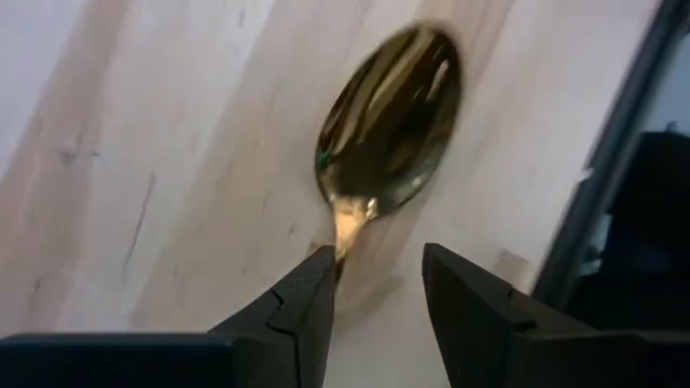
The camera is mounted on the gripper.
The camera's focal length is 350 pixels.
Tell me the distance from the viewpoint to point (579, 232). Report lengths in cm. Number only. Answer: 15.0
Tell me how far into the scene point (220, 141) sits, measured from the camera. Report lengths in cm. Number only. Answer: 11.0
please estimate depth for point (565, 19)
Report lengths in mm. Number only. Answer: 137
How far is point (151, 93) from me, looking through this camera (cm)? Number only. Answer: 10.4
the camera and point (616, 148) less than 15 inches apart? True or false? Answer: True
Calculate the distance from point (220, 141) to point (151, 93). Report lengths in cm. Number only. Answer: 2.4
